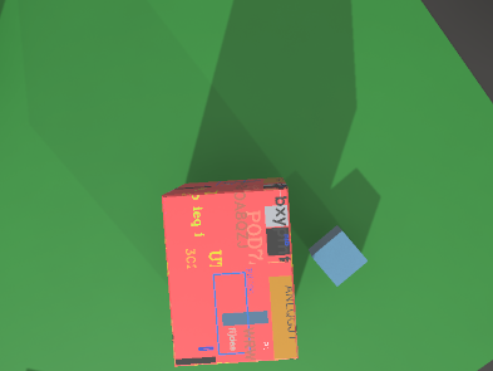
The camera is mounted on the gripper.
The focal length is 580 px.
- What's the distance from my viewpoint to the block located at column 337, row 256? In inches, please. Use a full sentence.
- The camera depth at the block located at column 337, row 256 is 12.3 inches.
- What's the distance from my viewpoint to the point at column 67, row 61? In inches, please. Use a full sentence.
- The camera depth at the point at column 67, row 61 is 13.1 inches.
- What's the distance from my viewpoint to the point at column 365, row 147? In inches, please. Use a full sentence.
- The camera depth at the point at column 365, row 147 is 13.0 inches.
- What's the distance from my viewpoint to the box located at column 230, row 272? In inches, please. Use a full sentence.
- The camera depth at the box located at column 230, row 272 is 10.2 inches.
- What's the distance from my viewpoint to the point at column 400, row 220? In inches, please. Use a full sentence.
- The camera depth at the point at column 400, row 220 is 13.1 inches.
